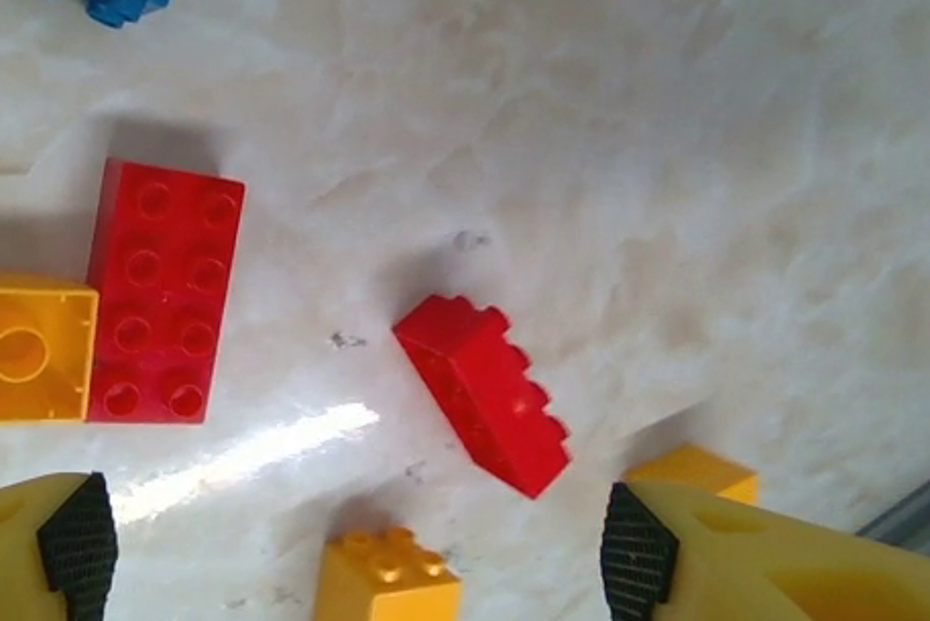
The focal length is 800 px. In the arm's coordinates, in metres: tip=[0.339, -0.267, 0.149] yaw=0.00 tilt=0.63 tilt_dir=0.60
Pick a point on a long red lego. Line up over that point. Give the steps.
Long red lego: pixel (169, 222)
Where the gripper would land: (113, 322)
Offset right in the image ≈ 0.015 m
Offset up in the image ≈ 0.022 m
Image right, in the arm's axes = (cos(yaw), sin(yaw)) = (cos(0.00), sin(0.00)) = (1.000, 0.000)
Image up, in the arm's axes = (-sin(yaw), cos(yaw)) = (0.000, 1.000)
Move = offset right × image right + offset up × image up = 0.015 × (1.000, 0.000) + 0.022 × (0.000, 1.000) = (0.015, 0.022) m
Goal = tip + move = (0.339, -0.267) + (0.015, 0.022) = (0.354, -0.245) m
Length of the move = √(0.015² + 0.022²) = 0.027 m
Lined up before moving (within 0.02 m)? 0.027 ≥ 0.02, so no
